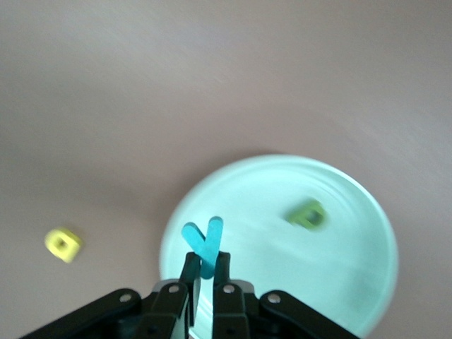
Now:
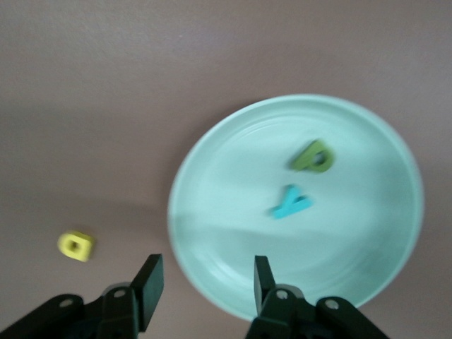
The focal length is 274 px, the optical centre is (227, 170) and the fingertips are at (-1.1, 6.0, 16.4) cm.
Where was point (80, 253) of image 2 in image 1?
[66, 253]
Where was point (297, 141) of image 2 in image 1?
[297, 196]
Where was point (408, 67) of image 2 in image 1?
[406, 156]
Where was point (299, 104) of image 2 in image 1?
[303, 166]
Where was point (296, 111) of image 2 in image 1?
[303, 171]
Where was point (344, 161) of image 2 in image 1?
[335, 224]
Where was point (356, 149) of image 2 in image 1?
[347, 216]
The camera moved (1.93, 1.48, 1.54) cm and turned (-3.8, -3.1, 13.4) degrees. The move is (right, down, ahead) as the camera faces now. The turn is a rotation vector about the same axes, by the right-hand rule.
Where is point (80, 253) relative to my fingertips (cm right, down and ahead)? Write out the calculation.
In image 1: (66, 253)
Lens distortion: small
Without the rotation = (66, 253) rotated by (3.8, 3.1, -13.4) degrees = (108, 263)
Disparity in x = 108 - 80 = 28 px
Pixels from centre = 108 - 227 = -119 px
Depth = (focal length × move right - pixels from centre × move ahead) / disparity = (274 × 1.93 - (-119) × 1.54) / 28 = (528.82 - (-183.26)) / 28 = 712.08 / 28 = 25.4 cm
Right of the camera = (x - centre x) × depth / focal length = (80 - 227) × 25.4 / 274 = -13.6 cm
Down from the camera = (y - centre y) × depth / focal length = (253 - 170) × 25.4 / 274 = 7.7 cm
From the fingertips = (right, down, depth) - fingertips = (-13.6, 7.7, 25.4) - (-1.1, 6.0, 16.4) = (-12.5, 1.7, 9.0) cm
If I closed now, would that point be between the fingertips? no
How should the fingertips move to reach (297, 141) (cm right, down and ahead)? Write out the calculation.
In image 1: (297, 196)
Lens distortion: small
Without the rotation = (297, 196) rotated by (3.8, 3.1, -13.4) degrees = (315, 159)
Disparity in x = 315 - 297 = 18 px
Pixels from centre = 315 - 227 = 88 px
Depth = (focal length × move right - pixels from centre × move ahead) / disparity = (274 × 1.93 - 88 × 1.54) / 18 = (528.82 - 135.52) / 18 = 393.3 / 18 = 21.9 cm
Right of the camera = (x - centre x) × depth / focal length = (297 - 227) × 21.9 / 274 = 5.6 cm
Down from the camera = (y - centre y) × depth / focal length = (141 - 170) × 21.9 / 274 = -2.3 cm
From the fingertips = (right, down, depth) - fingertips = (5.6, -2.3, 21.9) - (-1.1, 6.0, 16.4) = (6.7, -8.3, 5.5) cm
If I closed now, would that point be between the fingertips? no
